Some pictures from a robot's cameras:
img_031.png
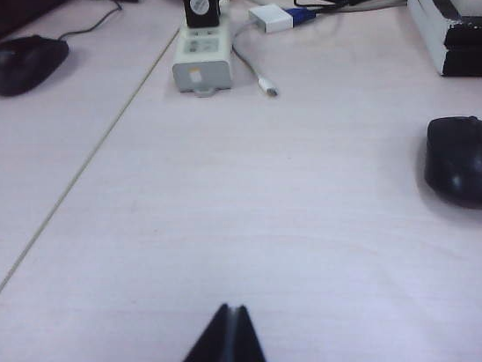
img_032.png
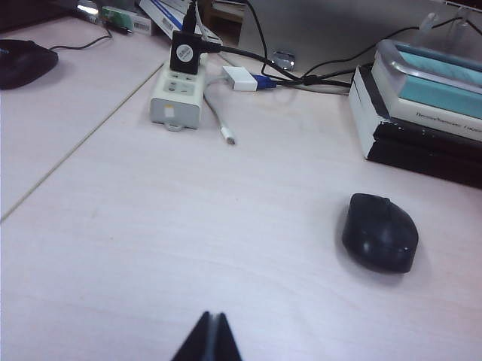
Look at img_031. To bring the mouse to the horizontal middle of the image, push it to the left.
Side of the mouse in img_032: right.
